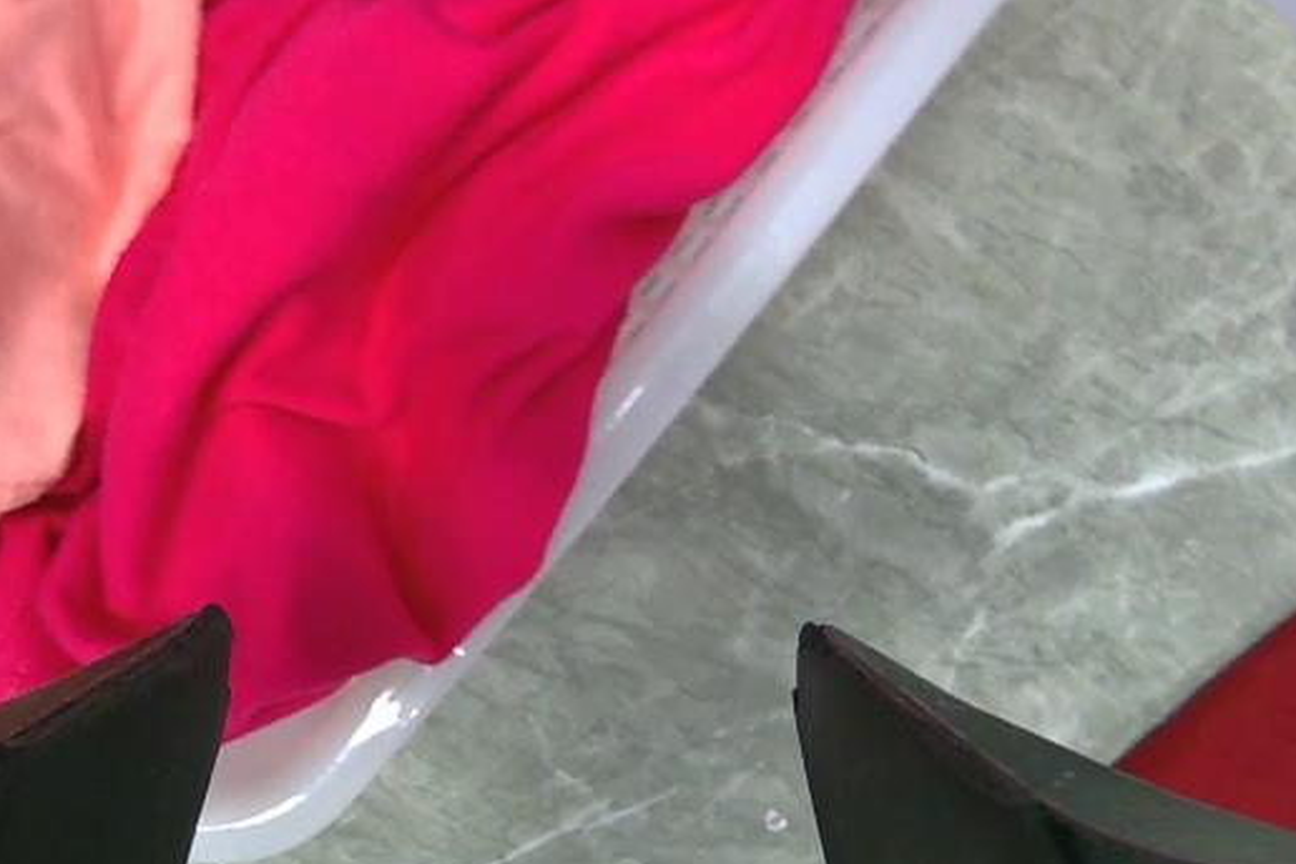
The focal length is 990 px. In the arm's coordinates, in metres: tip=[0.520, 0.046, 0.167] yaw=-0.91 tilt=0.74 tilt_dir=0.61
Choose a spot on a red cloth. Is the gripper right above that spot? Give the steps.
Red cloth: at (465, 116)
Where the gripper would land: (510, 594)
Error right in the picture ≈ -0.008 m
Error up in the picture ≈ 0.085 m
Picture right, in the arm's axes = (cos(yaw), sin(yaw)) = (cos(-0.91), sin(-0.91)) = (0.614, -0.790)
Picture up, in the arm's axes = (-sin(yaw), cos(yaw)) = (0.790, 0.614)
Move = error right · picture right + error up · picture up = -0.008 · (0.614, -0.790) + 0.085 · (0.790, 0.614) = (0.062, 0.059) m
New position = tip + move = (0.520, 0.046) + (0.062, 0.059) = (0.582, 0.105) m
Distance to move = √(0.062² + 0.059²) = 0.086 m
Lined up (within 0.02 m)? 0.086 ≥ 0.02, so no
